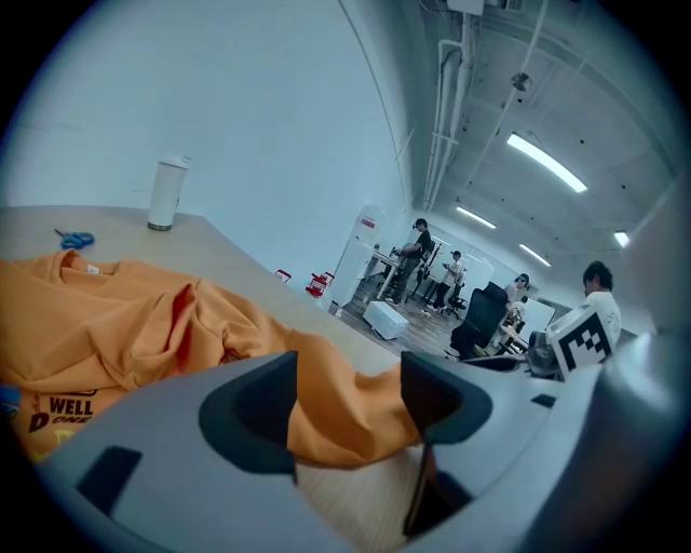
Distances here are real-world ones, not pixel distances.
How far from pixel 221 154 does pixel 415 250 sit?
9.910 ft

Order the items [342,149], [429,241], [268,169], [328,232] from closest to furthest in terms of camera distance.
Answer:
[268,169]
[342,149]
[328,232]
[429,241]

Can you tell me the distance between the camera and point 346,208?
1.57 meters

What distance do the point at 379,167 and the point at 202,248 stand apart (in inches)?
77.84

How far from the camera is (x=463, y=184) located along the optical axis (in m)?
3.68

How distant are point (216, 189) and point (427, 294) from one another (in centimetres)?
480.0

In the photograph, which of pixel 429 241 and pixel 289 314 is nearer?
pixel 289 314

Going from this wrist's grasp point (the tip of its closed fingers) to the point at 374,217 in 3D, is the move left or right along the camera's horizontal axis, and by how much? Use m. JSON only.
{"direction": "right", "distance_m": 0.304}

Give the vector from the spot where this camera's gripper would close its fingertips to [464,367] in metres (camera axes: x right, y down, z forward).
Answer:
(0.044, -0.012, -0.052)

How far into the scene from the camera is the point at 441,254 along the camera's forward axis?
4.22 meters

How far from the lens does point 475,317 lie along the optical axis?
1.44 metres

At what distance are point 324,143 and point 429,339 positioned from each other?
106.42 inches

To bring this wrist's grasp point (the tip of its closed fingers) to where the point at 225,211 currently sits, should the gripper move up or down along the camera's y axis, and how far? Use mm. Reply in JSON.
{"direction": "up", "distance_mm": 344}

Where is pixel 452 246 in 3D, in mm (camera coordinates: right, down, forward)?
(2943, -799, 4095)

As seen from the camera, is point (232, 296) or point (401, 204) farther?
point (401, 204)

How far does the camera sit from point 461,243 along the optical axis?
4.01 meters

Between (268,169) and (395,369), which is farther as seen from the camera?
(268,169)

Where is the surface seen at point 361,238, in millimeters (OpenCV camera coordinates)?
(160, -451, 1949)

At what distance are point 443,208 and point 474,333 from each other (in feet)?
12.99

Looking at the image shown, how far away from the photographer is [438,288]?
392.2 centimetres

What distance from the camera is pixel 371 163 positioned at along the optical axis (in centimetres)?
151.8

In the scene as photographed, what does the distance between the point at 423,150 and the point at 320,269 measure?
11.057 ft

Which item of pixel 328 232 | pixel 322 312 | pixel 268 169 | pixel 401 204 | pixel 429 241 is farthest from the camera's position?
pixel 401 204

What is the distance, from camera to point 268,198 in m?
0.78

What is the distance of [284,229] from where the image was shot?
101.0 centimetres

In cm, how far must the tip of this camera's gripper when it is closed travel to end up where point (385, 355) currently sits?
19.8

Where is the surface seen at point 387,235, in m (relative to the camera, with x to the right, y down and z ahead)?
(0.865, -0.871, 3.509)
